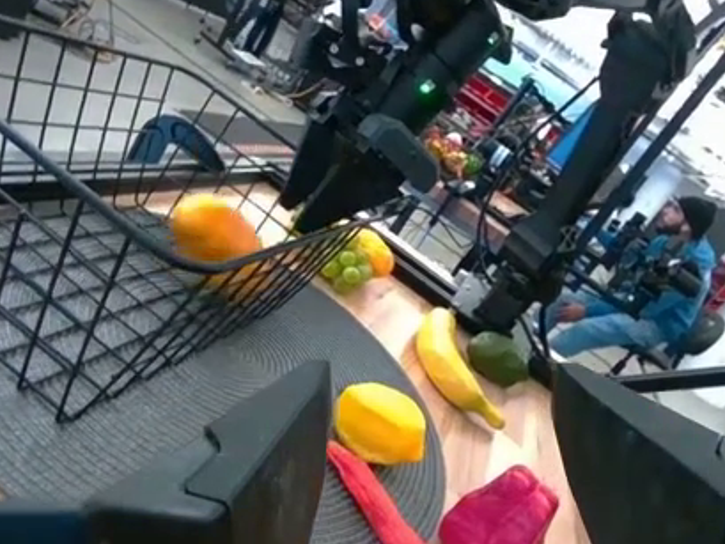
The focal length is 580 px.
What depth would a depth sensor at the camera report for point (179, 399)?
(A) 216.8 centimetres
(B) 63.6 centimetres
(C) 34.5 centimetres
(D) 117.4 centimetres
(C) 34.5 centimetres
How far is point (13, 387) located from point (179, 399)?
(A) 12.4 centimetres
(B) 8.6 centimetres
(B) 8.6 centimetres
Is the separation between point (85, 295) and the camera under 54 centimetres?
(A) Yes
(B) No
(A) Yes
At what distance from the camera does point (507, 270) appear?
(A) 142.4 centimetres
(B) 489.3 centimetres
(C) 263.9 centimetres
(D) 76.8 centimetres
(D) 76.8 centimetres
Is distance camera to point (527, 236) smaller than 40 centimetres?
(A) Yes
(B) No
(B) No
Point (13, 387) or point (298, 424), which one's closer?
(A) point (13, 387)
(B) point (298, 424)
(B) point (298, 424)
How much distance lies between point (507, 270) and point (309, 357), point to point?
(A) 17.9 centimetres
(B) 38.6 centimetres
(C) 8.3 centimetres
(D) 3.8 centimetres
(B) 38.6 centimetres
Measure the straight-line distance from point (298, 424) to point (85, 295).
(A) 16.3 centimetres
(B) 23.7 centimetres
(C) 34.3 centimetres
(C) 34.3 centimetres
